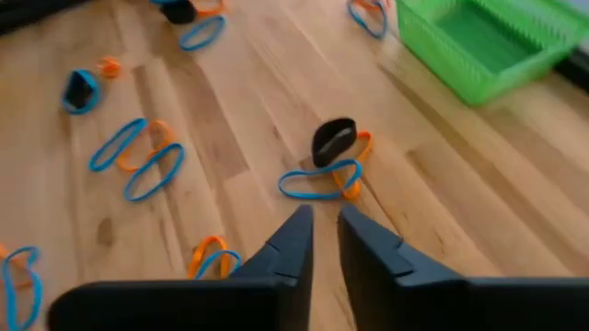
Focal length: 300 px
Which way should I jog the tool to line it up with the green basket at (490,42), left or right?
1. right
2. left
1

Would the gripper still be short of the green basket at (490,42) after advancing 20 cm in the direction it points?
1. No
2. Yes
2

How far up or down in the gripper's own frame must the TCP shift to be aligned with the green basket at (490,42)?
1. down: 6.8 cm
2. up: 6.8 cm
2

